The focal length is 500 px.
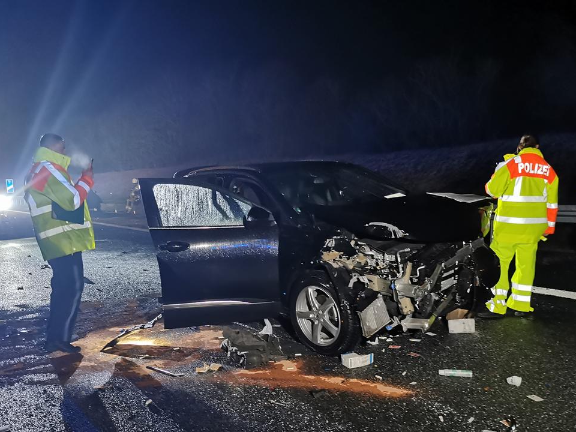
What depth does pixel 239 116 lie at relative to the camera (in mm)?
46908

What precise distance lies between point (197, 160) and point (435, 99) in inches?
1050

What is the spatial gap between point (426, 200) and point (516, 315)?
1.53 m

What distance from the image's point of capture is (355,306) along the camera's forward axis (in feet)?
12.9

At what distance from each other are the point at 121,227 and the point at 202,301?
10693 mm

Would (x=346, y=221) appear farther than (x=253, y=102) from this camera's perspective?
No

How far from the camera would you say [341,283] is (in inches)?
156

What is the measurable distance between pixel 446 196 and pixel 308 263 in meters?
1.83

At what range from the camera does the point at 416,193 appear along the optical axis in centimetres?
525

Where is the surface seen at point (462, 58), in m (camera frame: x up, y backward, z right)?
(8.92, -28.54, 9.85)

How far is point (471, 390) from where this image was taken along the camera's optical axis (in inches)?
138

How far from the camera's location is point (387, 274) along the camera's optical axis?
3.93 metres

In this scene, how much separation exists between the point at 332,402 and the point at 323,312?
889mm

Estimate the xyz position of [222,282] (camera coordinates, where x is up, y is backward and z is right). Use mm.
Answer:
(-612, -4522, -598)

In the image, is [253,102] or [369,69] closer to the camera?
[369,69]

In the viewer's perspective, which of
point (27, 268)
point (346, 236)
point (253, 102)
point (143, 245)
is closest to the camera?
point (346, 236)

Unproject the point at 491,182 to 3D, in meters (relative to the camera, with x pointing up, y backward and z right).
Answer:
(0.35, -5.15, 2.07)

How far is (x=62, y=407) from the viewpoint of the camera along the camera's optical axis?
3.40 metres

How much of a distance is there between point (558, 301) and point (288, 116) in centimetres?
3760

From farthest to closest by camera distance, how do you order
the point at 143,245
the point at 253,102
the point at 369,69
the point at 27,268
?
the point at 253,102
the point at 369,69
the point at 143,245
the point at 27,268

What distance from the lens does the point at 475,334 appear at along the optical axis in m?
4.60

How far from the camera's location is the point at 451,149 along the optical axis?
26.6 metres
